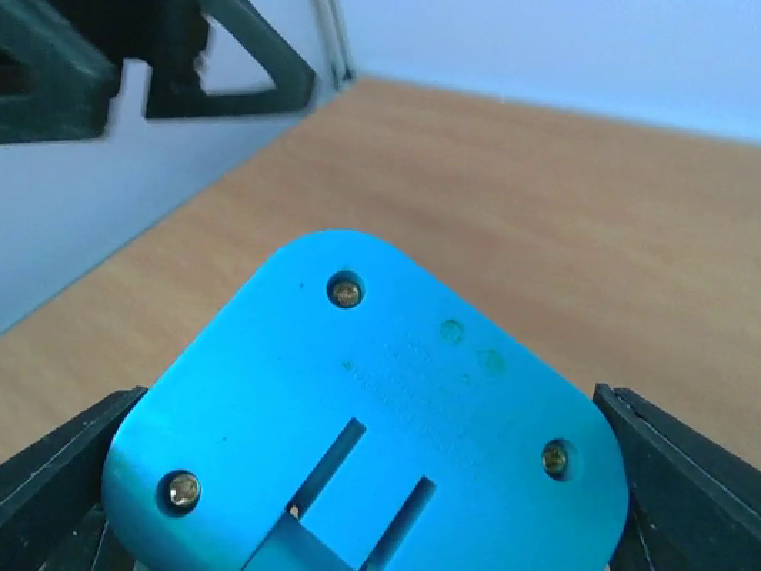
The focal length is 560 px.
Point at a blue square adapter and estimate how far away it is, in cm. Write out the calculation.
Position in the image: (349, 421)
Endpoints: (140, 401), (588, 401)
Apparent size = 588 - 140 = 448 px
Actual size ~ 6.4 cm
Distance from the camera = focal length * actual size / apparent size = 560 * 6.4 / 448 = 8.0 cm
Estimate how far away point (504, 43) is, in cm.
64.7
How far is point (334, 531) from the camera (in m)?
0.070
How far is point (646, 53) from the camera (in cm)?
55.1
